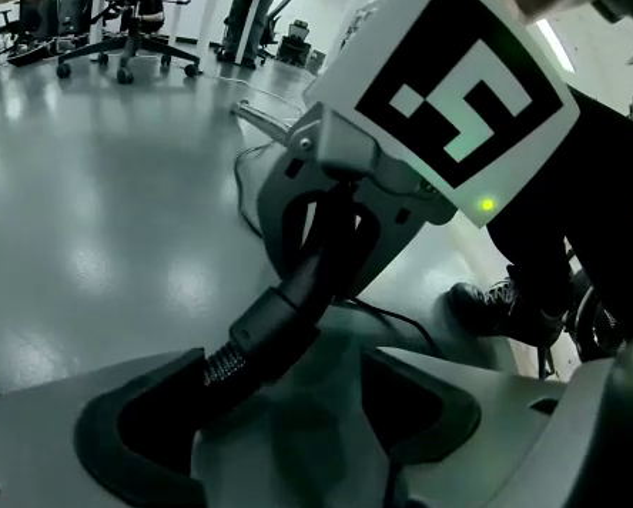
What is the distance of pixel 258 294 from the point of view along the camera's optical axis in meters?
0.225

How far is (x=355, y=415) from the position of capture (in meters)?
0.192

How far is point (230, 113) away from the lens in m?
0.525

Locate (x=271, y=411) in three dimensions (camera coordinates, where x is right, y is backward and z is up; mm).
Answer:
(-35, -164, -139)

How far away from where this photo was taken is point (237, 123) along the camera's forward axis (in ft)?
1.618

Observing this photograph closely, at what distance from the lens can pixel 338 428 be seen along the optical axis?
0.177m

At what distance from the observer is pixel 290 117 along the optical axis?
0.681 metres

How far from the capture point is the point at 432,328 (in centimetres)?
32.2

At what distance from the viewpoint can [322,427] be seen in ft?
0.567

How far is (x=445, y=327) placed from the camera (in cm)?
34.0
